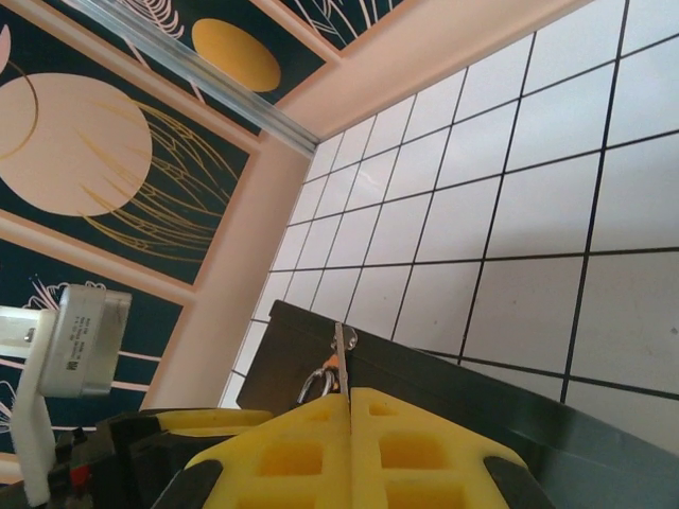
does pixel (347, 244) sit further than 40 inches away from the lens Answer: No
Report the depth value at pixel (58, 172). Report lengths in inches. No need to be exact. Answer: 28 inches
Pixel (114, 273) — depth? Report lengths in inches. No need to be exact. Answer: 29 inches
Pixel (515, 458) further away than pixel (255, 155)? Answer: No
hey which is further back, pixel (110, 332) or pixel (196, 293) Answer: Pixel (196, 293)
